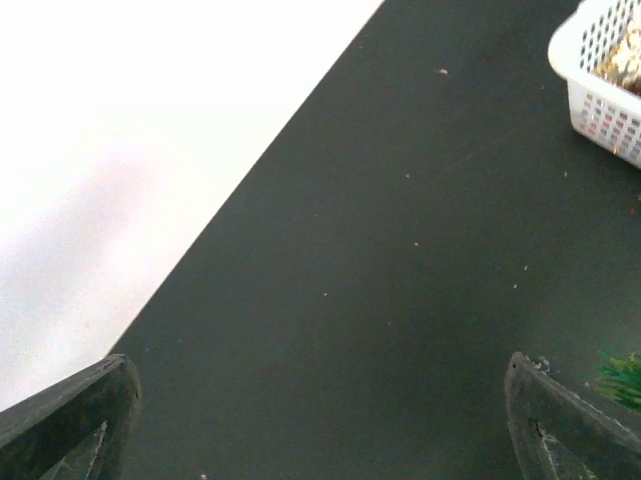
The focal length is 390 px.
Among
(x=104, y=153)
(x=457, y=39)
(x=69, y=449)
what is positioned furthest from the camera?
(x=457, y=39)

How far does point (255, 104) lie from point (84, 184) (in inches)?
8.10

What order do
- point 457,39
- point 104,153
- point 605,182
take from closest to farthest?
point 104,153, point 605,182, point 457,39

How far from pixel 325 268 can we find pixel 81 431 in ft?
1.160

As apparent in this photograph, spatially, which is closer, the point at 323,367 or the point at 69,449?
the point at 69,449

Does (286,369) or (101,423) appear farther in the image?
(286,369)

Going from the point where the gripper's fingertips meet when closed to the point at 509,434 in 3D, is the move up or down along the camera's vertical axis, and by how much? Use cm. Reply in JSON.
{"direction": "down", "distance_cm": 12.6}

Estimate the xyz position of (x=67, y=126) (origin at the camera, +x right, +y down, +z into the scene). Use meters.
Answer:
(-0.203, -0.093, 0.310)

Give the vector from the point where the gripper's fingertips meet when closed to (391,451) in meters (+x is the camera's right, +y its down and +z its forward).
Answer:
(0.060, 0.150, 0.246)

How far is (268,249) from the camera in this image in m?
0.452

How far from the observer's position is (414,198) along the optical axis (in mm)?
425

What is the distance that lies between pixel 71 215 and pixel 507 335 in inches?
15.89

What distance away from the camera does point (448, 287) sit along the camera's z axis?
14.98 inches

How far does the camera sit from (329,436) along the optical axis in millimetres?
361

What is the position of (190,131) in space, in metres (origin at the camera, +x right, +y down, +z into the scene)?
(-0.135, -0.115, 0.404)

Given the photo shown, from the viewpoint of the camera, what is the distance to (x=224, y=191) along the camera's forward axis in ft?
1.596

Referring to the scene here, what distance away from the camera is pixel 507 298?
361mm

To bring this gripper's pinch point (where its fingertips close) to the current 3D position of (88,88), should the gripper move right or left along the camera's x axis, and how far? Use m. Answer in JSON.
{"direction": "left", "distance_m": 0.186}

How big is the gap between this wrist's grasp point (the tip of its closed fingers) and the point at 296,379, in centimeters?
31.0

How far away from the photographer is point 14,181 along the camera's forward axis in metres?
0.299

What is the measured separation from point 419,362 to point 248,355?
17.3 cm

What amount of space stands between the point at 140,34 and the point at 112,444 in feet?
1.101

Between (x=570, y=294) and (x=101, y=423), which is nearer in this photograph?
(x=101, y=423)

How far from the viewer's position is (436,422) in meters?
0.340

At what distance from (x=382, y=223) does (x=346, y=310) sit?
0.101 meters

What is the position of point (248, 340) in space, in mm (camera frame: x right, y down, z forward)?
(-78, 104, 417)

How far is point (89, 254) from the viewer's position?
0.381 meters
